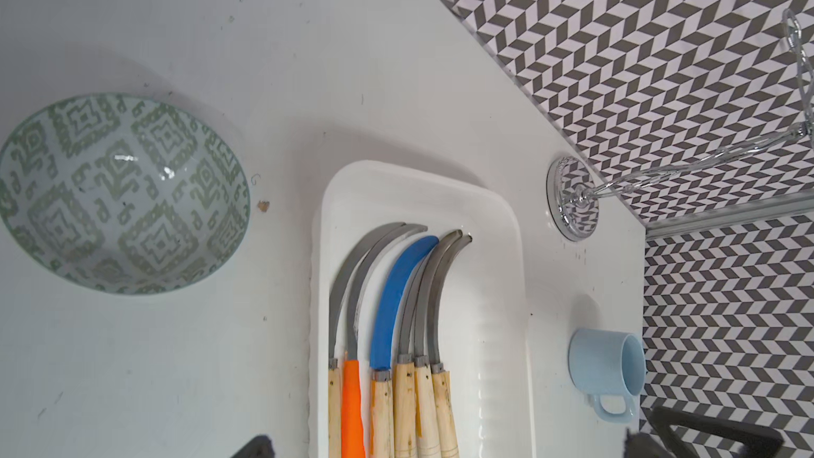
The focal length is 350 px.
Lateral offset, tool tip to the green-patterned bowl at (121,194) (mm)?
I'd say 219mm left.
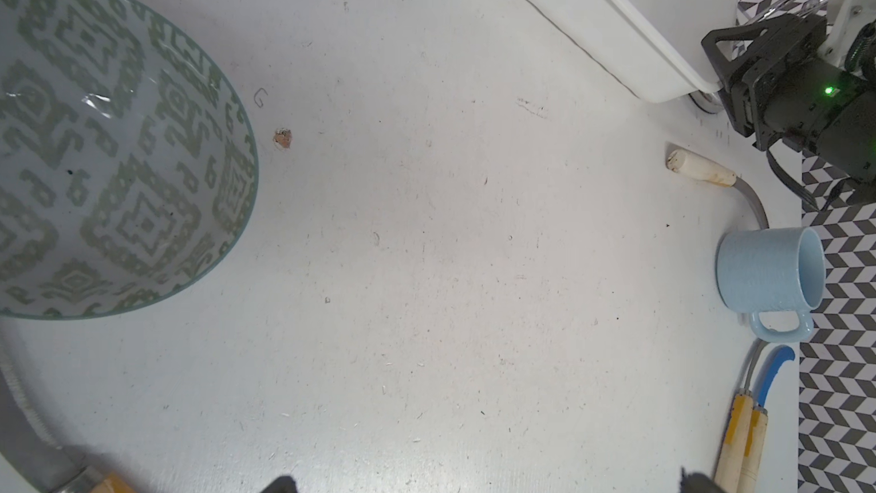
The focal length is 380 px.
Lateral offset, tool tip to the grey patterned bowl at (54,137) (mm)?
I'd say 180mm left.
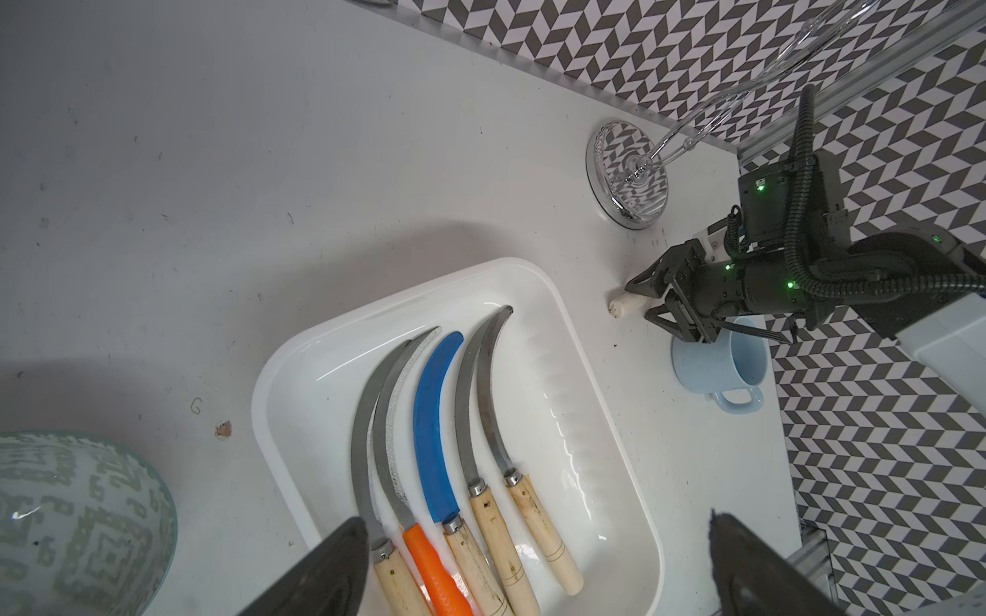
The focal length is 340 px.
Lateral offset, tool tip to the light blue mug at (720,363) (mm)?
I'd say 257mm right.
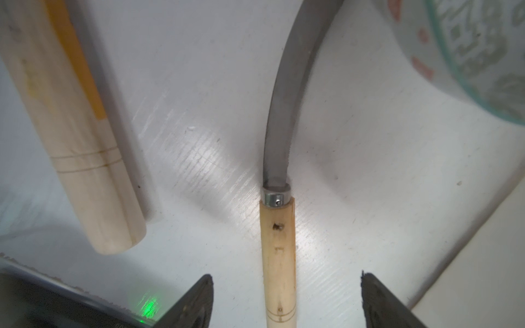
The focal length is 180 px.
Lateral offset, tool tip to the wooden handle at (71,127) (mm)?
I'd say 86mm left.
